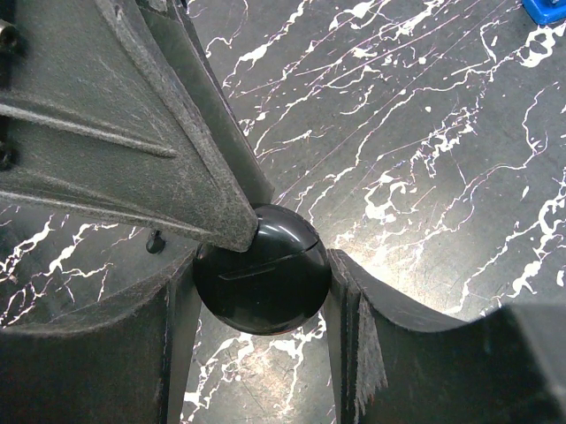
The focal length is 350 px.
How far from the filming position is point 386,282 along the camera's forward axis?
0.271 meters

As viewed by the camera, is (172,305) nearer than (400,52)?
Yes

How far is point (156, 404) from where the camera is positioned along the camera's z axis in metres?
0.087

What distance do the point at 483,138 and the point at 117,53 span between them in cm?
29.2

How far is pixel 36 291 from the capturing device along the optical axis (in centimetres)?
30.8

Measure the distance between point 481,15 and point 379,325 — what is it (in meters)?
0.354

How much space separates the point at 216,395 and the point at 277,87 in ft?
0.883

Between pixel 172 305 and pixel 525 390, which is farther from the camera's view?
pixel 172 305

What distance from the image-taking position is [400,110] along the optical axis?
0.302 m

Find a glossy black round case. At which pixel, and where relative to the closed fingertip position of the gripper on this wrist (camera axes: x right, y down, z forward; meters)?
(256, 265), offset (-0.001, 0.000, -0.035)

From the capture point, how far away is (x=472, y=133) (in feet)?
0.949

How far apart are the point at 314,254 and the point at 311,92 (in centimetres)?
23.8

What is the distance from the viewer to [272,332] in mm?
124

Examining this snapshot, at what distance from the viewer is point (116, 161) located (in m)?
0.092

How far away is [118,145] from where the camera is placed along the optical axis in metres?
0.090

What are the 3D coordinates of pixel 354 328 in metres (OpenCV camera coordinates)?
(0.020, 0.031, 0.096)

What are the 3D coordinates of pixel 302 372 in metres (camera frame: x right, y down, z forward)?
(0.015, 0.119, 0.263)

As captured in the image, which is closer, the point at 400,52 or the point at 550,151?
the point at 550,151
